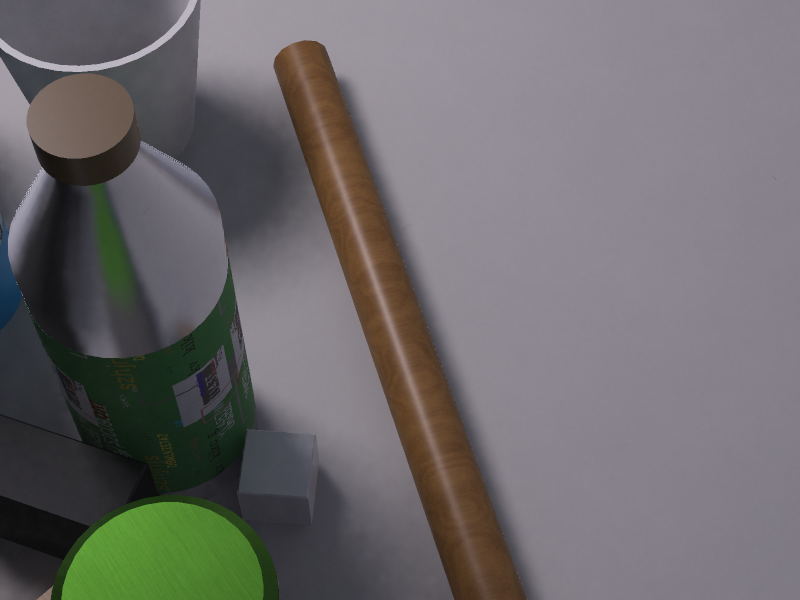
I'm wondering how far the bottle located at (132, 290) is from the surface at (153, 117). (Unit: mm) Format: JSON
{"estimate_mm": 182}
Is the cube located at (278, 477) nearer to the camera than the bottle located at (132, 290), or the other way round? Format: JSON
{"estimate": "bottle"}
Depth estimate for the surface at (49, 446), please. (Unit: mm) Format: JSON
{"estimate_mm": 549}
